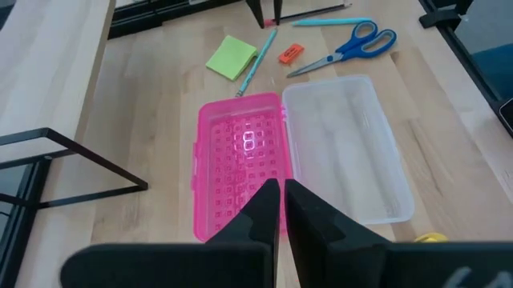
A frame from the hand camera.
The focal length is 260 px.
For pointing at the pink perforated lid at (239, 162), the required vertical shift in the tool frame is down.
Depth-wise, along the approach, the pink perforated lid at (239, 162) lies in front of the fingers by 264 millimetres.
